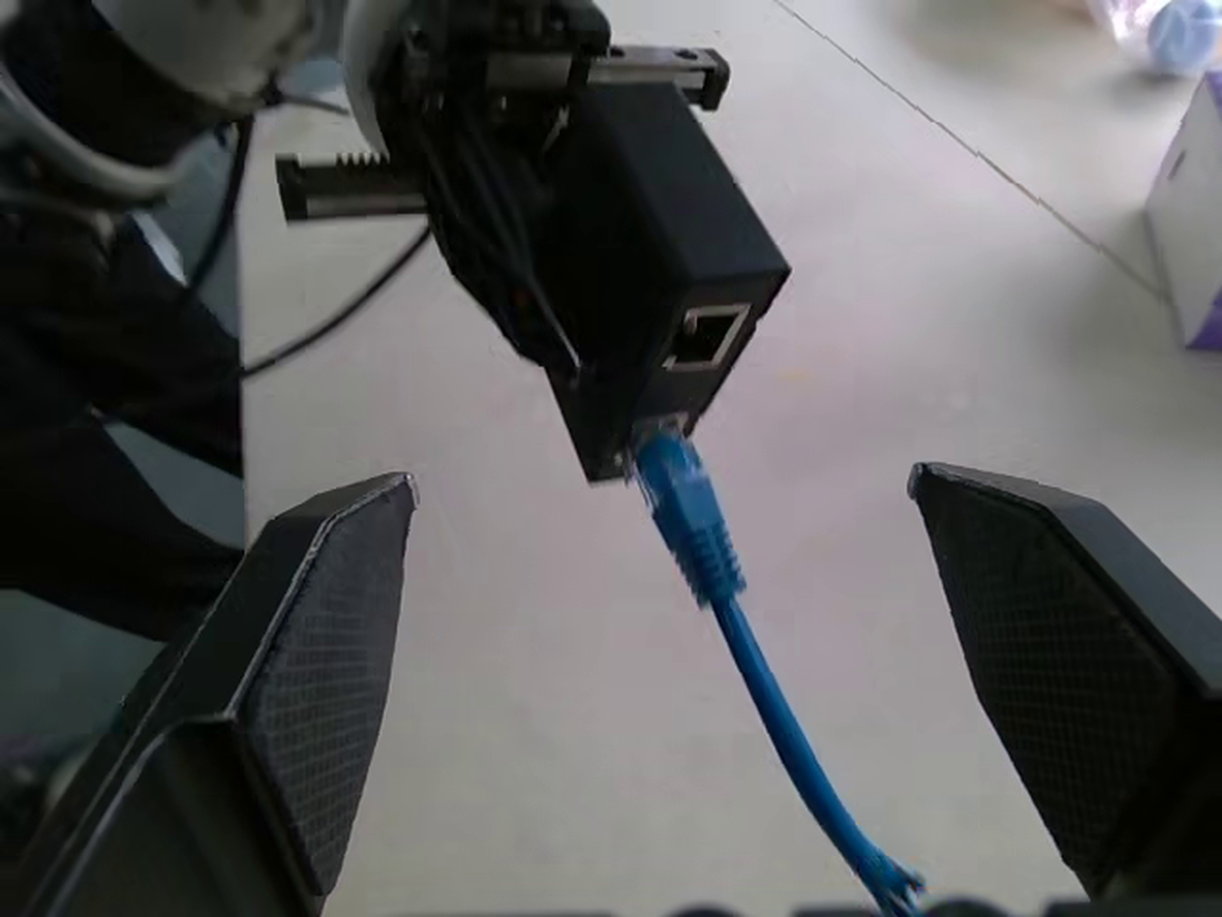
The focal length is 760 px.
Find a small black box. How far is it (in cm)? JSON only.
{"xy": [663, 268], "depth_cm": 12.1}
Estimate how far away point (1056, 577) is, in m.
0.072
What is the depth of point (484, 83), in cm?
14.6
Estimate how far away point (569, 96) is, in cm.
14.5
